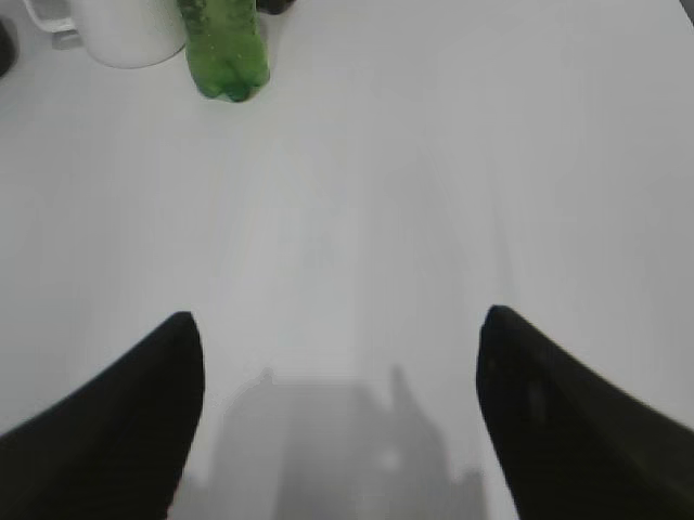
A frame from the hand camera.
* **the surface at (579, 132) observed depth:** 16 inches
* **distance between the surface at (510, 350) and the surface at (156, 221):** 11 inches
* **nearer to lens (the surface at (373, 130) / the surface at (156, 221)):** the surface at (156, 221)
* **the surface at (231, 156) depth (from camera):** 15 inches
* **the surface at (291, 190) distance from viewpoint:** 14 inches
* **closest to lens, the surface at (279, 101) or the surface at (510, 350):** the surface at (510, 350)
